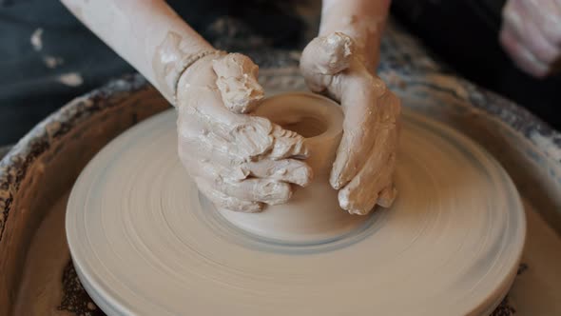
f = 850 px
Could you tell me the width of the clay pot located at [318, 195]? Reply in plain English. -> About 120 millimetres.
